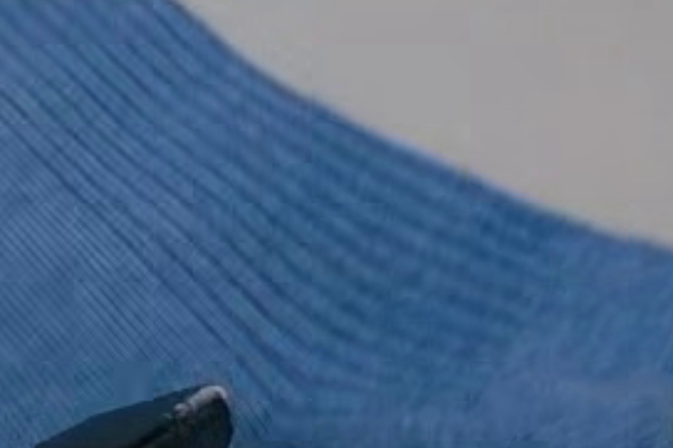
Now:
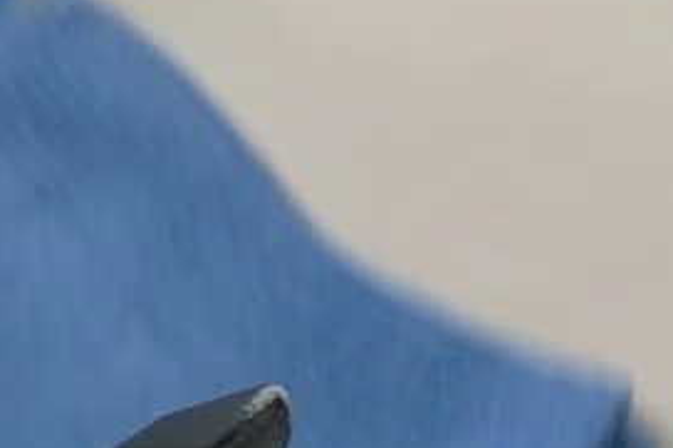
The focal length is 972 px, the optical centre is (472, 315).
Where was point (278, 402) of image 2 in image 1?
on the gripper
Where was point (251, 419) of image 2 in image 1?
on the gripper
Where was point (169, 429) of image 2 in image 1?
on the gripper
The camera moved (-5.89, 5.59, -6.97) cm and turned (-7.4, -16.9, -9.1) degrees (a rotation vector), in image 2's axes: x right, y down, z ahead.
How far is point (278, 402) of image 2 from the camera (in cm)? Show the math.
In image 1: it moves with the camera, so can't triangulate
Estimated depth ≈ 10.5 cm
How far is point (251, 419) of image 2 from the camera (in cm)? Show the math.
In image 1: it moves with the camera, so can't triangulate
Estimated depth ≈ 9.0 cm
